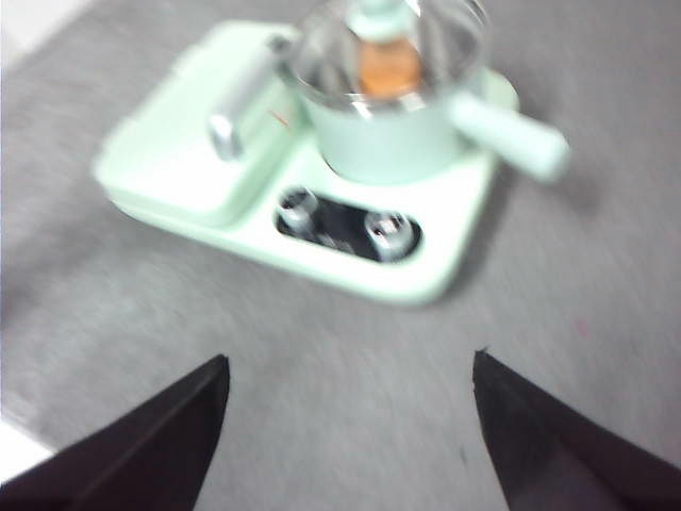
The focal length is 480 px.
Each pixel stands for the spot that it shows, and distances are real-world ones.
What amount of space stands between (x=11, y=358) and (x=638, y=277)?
0.564 meters

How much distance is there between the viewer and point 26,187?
0.611m

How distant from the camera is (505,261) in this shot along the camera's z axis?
414 millimetres

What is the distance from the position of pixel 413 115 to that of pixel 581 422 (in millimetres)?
296

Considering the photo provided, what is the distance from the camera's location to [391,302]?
16.27 inches

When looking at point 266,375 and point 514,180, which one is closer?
point 266,375

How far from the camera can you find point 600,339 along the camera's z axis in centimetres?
36.1

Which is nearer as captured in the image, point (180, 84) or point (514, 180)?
point (514, 180)

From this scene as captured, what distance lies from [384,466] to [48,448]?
0.281 m

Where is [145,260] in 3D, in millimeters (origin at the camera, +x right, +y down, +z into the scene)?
(-211, 6, 499)

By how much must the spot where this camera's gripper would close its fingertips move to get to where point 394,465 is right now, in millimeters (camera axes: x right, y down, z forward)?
(31, 119, 215)

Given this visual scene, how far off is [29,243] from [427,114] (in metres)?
0.474

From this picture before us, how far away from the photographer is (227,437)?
37.4 cm

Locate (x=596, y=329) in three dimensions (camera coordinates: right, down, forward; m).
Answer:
(0.187, 0.057, 0.365)

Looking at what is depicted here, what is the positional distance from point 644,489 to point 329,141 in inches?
14.24

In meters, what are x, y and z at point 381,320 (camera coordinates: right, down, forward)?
(0.027, 0.057, 0.405)

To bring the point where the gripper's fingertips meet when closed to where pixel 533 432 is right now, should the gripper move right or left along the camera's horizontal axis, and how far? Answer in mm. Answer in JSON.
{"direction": "right", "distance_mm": 32}

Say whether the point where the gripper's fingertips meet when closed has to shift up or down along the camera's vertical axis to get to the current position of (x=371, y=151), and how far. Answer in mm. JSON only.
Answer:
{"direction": "up", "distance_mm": 111}

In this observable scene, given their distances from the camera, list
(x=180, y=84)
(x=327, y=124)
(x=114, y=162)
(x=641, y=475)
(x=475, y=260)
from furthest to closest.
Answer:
(x=180, y=84)
(x=114, y=162)
(x=475, y=260)
(x=327, y=124)
(x=641, y=475)

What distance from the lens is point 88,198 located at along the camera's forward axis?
57.4cm

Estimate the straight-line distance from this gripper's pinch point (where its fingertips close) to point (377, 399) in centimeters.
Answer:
25.8

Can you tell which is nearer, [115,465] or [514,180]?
[115,465]

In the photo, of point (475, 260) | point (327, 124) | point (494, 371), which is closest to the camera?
point (494, 371)

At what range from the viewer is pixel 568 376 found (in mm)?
350

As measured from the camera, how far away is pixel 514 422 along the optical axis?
0.095 m

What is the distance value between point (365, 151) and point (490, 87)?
0.496ft

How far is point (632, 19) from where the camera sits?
56.3cm
